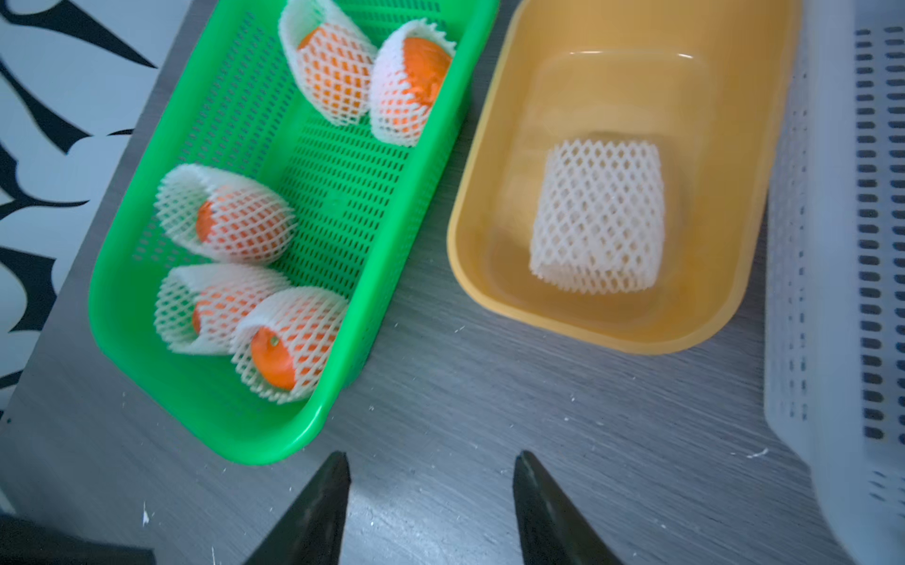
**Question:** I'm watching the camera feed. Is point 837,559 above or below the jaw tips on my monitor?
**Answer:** Point 837,559 appears below the jaw tips in the photo.

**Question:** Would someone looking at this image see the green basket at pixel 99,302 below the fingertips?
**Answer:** No.

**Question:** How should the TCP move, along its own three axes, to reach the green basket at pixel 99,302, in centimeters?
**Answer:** The TCP reaches the green basket at pixel 99,302 after a tool-frame translation of 29.1 centimetres to the left, 4.6 centimetres down and 17.1 centimetres forward.

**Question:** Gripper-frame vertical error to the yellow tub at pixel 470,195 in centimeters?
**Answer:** Move 4.1 centimetres up.

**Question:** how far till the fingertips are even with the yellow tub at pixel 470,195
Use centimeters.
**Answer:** About 16.4 centimetres, forward only.

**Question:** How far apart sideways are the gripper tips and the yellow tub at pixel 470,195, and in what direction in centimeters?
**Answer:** 2.2 centimetres to the right to line up with the yellow tub at pixel 470,195.

